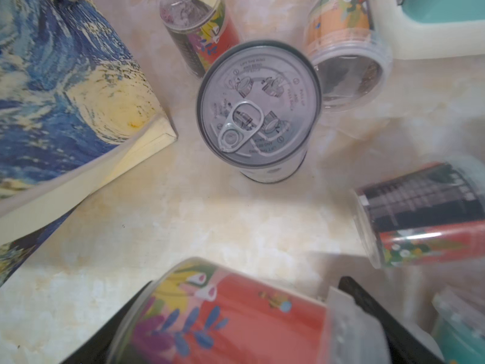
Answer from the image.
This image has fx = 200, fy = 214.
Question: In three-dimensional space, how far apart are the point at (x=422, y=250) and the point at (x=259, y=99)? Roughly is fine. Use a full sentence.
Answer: The distance from the point at (x=422, y=250) to the point at (x=259, y=99) is 0.13 metres.

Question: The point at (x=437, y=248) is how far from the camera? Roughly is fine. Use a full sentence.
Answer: In camera coordinates, the point at (x=437, y=248) has a depth of 0.11 metres.

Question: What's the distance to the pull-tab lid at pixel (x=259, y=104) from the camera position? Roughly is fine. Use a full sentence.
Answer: The pull-tab lid at pixel (x=259, y=104) is at a depth of 0.12 metres.

